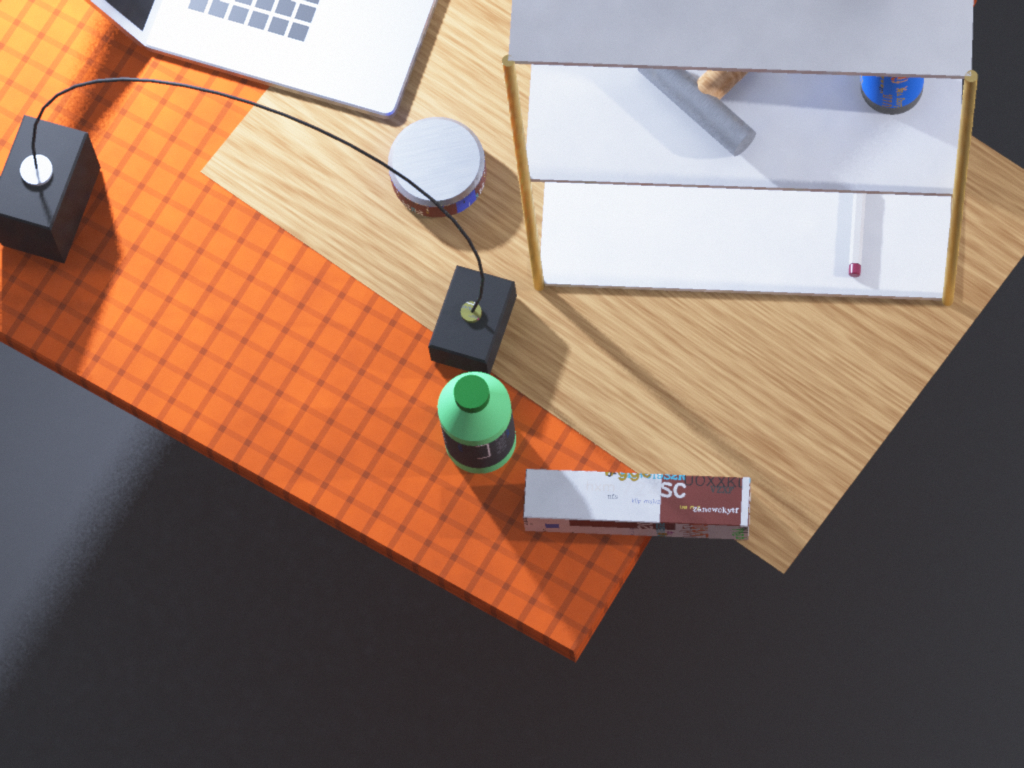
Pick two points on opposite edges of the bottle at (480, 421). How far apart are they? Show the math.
Real span ≈ 6.0 cm
Opposite edges: (442, 429), (512, 415)
Apparent span = √((512 − 442)² + (429 − 415)²) = 71 px
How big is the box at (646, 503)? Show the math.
Real span ≈ 19.1 cm
Opposite edges: (524, 499), (749, 508)
Apparent span = √((749 − 524)² + (508 − 499)²) = 225 px
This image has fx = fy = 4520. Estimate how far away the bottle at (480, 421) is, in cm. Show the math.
Depth = focal length × real span / apparent span = 4520 × 6.0 / 71 = 382.0 cm
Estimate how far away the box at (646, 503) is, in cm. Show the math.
Depth = focal length × real span / apparent span = 4520 × 19.1 / 225 = 383.7 cm
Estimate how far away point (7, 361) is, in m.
4.740
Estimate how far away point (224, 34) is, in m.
4.039
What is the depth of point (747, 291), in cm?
393.9
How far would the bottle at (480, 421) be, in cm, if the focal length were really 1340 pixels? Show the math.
Depth = focal length × real span / apparent span = 1340 × 6.0 / 71 = 113.2 cm
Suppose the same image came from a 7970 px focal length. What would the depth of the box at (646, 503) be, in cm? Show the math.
Depth = focal length × real span / apparent span = 7970 × 19.1 / 225 = 676.6 cm
